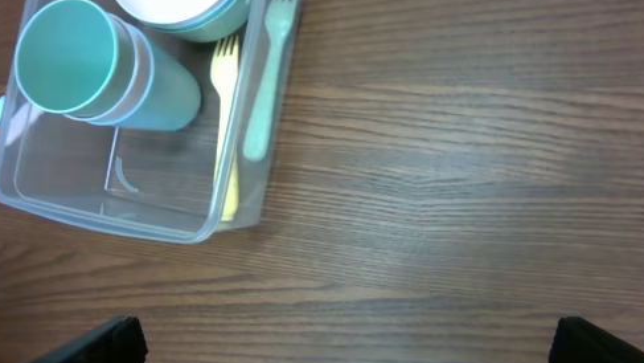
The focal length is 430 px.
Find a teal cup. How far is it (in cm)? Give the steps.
Location: (76, 54)
Endpoints: (49, 112), (101, 8)
Apparent span = √((101 - 49)² + (112 - 8)²) = 116 px
True span ≈ 7.6 cm
Depth = focal length · true span / apparent span = 430 · 7.6 / 116 = 28.2 cm
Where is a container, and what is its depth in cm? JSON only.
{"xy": [114, 180], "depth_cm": 39.7}
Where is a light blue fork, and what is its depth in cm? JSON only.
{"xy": [282, 12], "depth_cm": 31.7}
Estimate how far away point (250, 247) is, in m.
0.364
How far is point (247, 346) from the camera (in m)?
0.356
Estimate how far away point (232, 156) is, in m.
0.274
